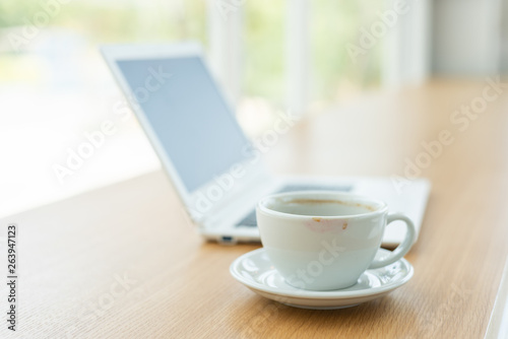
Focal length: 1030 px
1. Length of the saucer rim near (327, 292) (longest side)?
My estimate is 14.5 centimetres.
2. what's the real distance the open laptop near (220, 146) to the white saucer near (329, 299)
It comes to 42.0 centimetres.
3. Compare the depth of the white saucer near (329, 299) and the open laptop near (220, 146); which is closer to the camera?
Closer: the white saucer
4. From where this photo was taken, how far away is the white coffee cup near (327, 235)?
83.1 centimetres or so.
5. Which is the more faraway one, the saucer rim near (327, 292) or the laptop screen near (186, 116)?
the laptop screen
